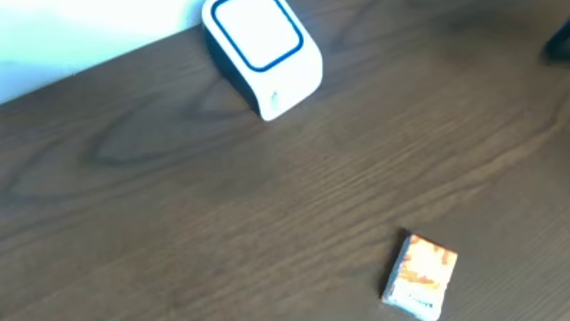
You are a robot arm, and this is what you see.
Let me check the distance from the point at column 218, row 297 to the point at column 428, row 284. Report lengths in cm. 21 cm
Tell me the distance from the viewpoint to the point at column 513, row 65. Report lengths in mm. 591 mm
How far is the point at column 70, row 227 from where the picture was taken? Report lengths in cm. 48 cm
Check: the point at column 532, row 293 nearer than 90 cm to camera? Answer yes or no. yes
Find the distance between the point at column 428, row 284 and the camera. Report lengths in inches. 17 in
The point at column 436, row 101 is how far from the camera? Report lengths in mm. 561 mm
